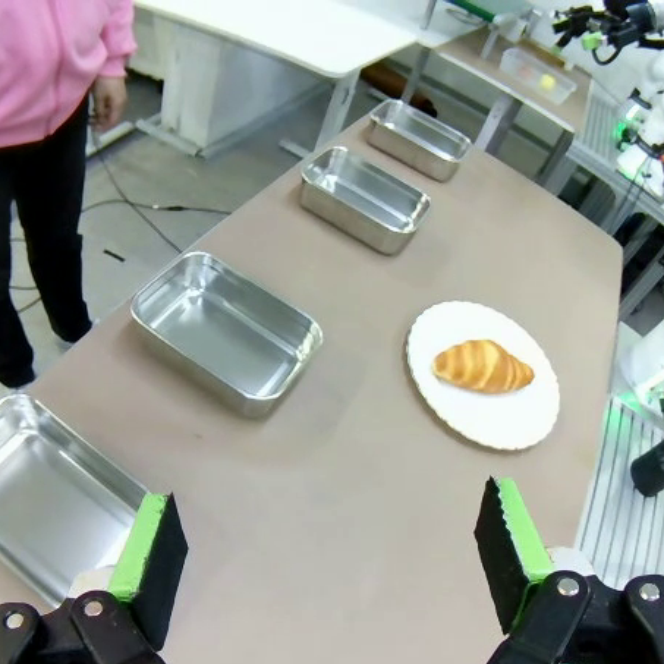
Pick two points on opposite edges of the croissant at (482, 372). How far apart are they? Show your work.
Real span ≈ 6.4 cm
Edges: (482, 340), (482, 392)
Apparent span = 392 − 340 = 52 px
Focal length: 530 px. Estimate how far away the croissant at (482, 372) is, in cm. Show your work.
Distance from the camera = focal length × real span ÷ apparent span = 530 × 6.4 ÷ 52 = 65.2 cm
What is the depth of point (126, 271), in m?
1.777
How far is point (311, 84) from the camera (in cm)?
254.3
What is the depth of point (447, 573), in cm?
49.4
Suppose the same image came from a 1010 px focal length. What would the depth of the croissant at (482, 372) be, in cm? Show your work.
Distance from the camera = focal length × real span ÷ apparent span = 1010 × 6.4 ÷ 52 = 124.3 cm
